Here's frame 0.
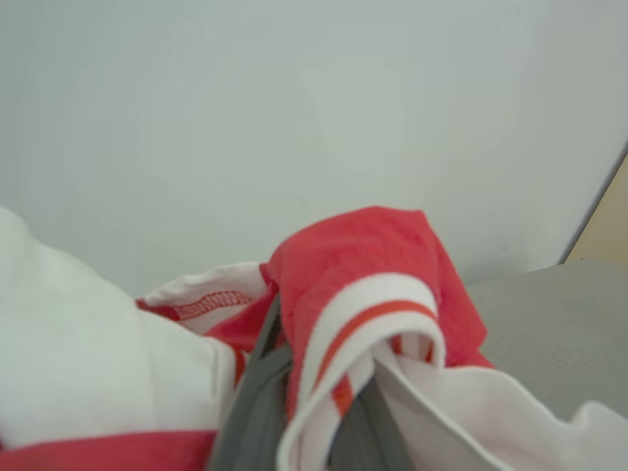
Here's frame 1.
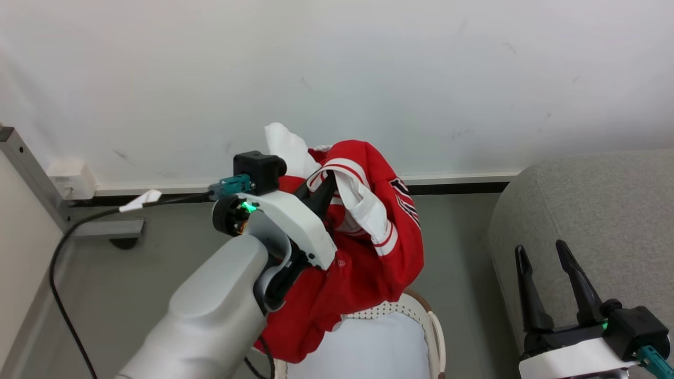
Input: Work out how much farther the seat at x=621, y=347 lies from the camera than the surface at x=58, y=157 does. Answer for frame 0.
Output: 17.6 cm
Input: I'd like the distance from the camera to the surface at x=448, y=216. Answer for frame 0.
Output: 102.7 cm
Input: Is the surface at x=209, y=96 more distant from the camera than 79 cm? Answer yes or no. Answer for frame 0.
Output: no
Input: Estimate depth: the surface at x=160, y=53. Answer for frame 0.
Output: 49.4 cm
